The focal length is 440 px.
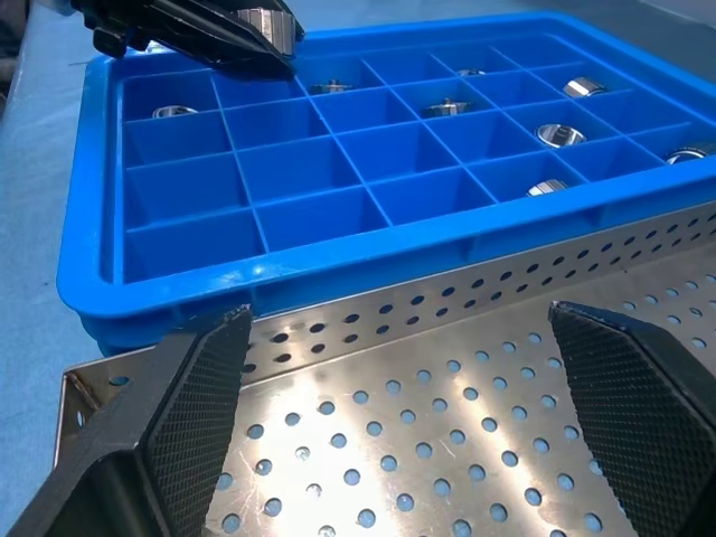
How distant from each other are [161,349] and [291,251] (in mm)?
90

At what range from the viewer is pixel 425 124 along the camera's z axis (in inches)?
10.42

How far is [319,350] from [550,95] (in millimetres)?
259

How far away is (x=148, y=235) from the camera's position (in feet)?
0.610

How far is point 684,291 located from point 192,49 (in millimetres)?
286

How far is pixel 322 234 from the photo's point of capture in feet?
0.748

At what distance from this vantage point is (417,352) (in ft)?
0.674

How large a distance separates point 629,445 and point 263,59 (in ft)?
0.705

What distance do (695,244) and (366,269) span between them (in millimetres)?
219

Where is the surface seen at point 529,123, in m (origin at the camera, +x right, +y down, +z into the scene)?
(0.122, -0.094, 0.298)

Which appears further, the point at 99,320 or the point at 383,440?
the point at 383,440

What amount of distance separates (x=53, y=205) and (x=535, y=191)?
0.958ft

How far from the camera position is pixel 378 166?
274 millimetres

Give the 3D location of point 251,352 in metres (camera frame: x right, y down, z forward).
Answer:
(-0.039, 0.036, 0.175)

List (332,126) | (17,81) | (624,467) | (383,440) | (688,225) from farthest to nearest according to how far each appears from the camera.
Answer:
(17,81) → (332,126) → (688,225) → (383,440) → (624,467)

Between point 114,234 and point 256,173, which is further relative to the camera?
point 256,173

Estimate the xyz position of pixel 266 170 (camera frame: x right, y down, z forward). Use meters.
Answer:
(-0.046, -0.051, 0.244)

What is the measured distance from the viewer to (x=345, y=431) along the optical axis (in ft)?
0.588

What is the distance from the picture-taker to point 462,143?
290 mm

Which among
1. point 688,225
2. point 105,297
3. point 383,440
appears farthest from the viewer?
point 688,225

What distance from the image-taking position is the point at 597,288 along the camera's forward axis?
0.782ft

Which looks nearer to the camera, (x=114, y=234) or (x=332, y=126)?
(x=114, y=234)

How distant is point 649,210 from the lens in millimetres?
219
